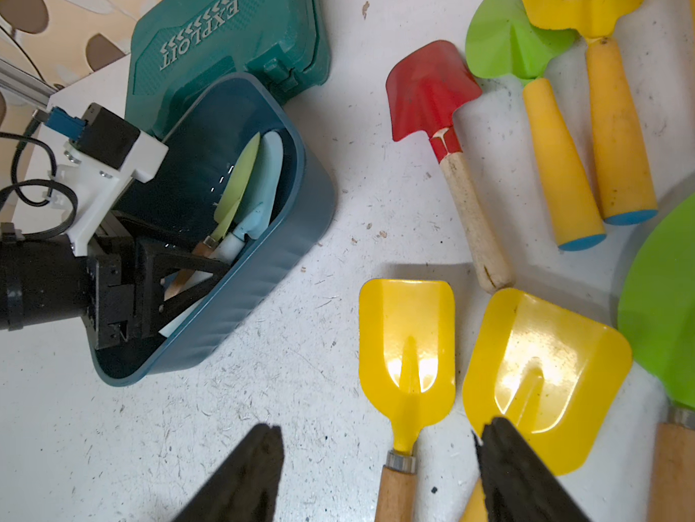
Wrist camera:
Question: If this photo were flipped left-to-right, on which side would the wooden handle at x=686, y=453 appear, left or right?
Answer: left

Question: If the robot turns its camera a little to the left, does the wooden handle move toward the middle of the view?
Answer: no

